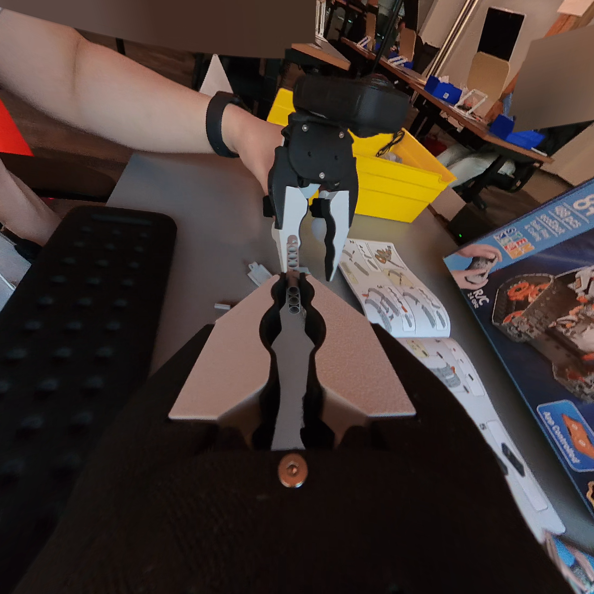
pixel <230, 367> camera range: 78 mm
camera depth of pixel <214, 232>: 315 mm
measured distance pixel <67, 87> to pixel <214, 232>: 197 mm
